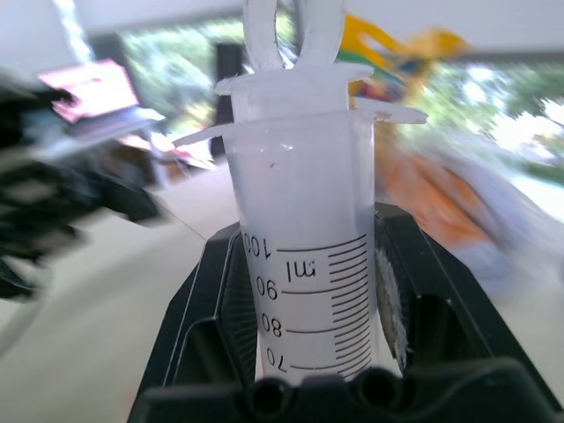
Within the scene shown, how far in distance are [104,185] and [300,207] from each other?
0.166 meters

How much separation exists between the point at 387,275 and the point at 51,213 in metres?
0.200

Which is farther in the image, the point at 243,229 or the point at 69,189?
the point at 69,189

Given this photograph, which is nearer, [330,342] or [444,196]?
[330,342]

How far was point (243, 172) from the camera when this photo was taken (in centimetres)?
7.8

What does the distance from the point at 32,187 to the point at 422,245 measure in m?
0.203

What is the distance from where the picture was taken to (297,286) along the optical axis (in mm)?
79

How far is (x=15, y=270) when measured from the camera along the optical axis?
14.7 cm

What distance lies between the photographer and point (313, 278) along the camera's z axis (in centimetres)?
7.8

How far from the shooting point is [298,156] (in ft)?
0.236

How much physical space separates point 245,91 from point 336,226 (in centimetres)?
3.5

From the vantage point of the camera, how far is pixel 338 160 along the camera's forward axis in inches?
2.90

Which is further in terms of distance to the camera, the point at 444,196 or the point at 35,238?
the point at 444,196

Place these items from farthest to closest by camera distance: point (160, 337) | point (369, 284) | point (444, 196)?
point (444, 196), point (369, 284), point (160, 337)

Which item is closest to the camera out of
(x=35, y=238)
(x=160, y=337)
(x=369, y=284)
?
(x=160, y=337)

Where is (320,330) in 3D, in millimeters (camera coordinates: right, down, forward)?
(10, 28, 82)

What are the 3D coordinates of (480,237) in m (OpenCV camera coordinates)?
(0.206, 0.026, 0.349)

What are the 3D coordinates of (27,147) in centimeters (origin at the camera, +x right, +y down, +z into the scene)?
(-13.6, -3.5, 18.7)

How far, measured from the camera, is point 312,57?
0.078 m

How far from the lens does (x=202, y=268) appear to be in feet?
0.248

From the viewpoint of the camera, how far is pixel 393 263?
72 mm
